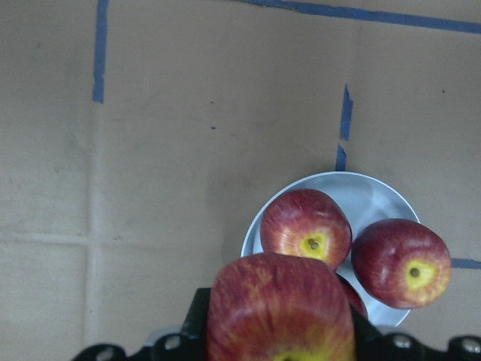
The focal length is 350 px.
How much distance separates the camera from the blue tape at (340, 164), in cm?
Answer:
34.4 cm
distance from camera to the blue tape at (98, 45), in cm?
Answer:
31.7 cm
